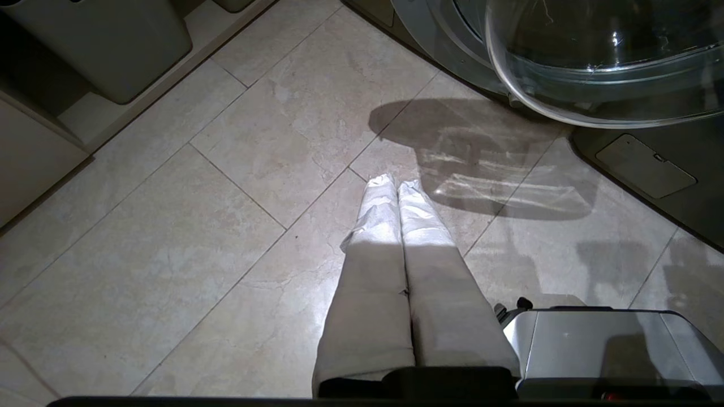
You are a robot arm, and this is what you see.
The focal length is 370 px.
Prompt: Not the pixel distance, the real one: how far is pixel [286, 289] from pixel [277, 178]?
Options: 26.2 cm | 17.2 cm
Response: 26.2 cm

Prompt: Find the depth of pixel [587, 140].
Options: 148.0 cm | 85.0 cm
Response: 85.0 cm

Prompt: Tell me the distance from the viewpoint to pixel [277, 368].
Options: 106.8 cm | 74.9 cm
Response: 74.9 cm

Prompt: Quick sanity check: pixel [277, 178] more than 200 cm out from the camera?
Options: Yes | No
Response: No

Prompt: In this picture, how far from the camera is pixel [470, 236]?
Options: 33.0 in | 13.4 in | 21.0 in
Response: 33.0 in

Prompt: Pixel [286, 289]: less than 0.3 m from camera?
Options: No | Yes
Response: No

